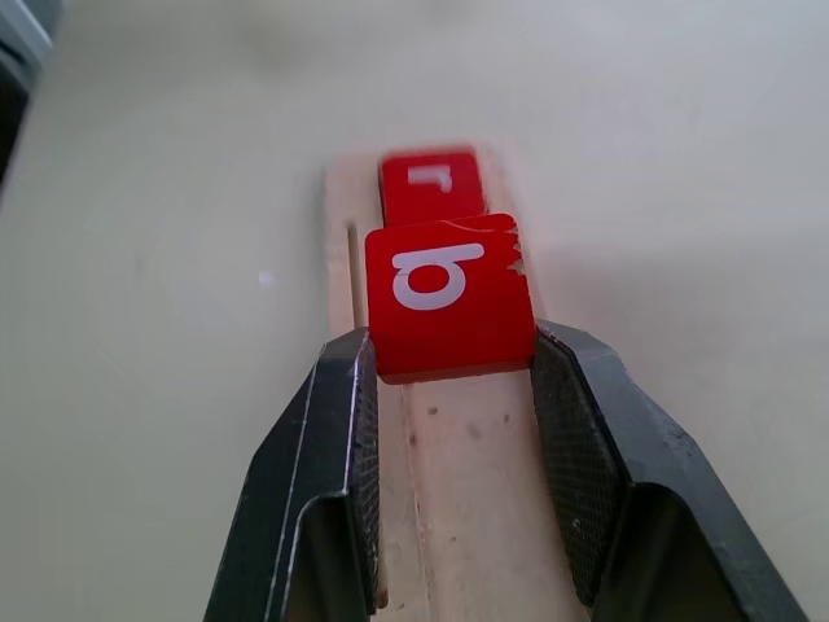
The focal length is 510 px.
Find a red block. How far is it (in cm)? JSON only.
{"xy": [450, 310], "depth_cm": 9.7}
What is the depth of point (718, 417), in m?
0.122
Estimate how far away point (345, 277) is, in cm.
15.1
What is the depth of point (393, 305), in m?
0.099
